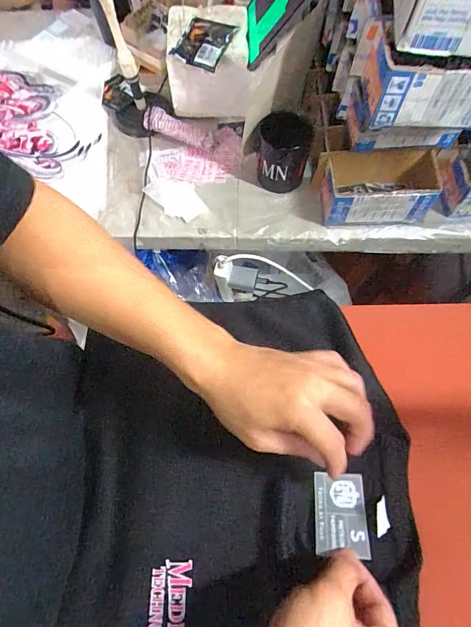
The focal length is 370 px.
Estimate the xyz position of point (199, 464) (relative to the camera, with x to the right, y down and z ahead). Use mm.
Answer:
(-33, 142, 345)

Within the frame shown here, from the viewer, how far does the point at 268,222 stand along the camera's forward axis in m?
0.605

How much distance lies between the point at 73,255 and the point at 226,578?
11.65 inches

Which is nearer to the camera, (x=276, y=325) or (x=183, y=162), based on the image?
(x=276, y=325)

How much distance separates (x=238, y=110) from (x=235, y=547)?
2.171 feet

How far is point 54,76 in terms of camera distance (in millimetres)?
757

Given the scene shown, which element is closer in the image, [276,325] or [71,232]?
[71,232]

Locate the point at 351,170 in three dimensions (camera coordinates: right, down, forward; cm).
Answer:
(18.6, -22.9, 58.6)

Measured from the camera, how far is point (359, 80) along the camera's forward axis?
0.494 metres

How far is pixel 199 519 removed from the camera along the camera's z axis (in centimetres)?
33.1

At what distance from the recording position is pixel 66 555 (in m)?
0.303

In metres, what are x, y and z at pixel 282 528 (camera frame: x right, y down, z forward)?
(0.042, 0.189, 0.322)

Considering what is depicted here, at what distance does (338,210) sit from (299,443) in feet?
1.294

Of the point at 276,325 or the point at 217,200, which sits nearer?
the point at 276,325

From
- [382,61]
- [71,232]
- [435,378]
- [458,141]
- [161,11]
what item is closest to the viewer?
[71,232]

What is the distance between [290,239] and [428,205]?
0.210 meters

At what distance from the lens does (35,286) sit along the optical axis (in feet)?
0.920

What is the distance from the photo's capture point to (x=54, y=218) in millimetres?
281

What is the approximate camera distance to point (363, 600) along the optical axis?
0.260m

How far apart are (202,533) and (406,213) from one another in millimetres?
513

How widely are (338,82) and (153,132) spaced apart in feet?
1.093

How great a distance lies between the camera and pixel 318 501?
0.320 m

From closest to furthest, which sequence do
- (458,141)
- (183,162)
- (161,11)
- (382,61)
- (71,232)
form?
(71,232)
(382,61)
(458,141)
(183,162)
(161,11)
